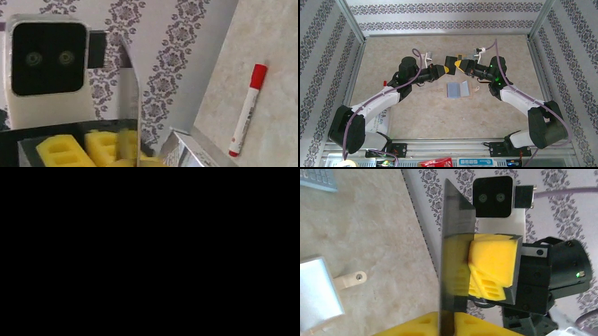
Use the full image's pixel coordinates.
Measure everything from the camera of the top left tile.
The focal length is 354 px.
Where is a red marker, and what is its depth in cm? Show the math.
Pixel: (248, 110)
Edges: (233, 156), (262, 64)
Span in the image = √((262 − 233)² + (156 − 64)²) = 96 px
Real span ≈ 14.5 cm
Distance from the camera = focal length × real span ÷ span in the image = 354 × 14.5 ÷ 96 = 53.5 cm
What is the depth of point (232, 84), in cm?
62.3
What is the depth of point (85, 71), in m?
0.206
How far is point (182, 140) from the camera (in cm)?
64.5
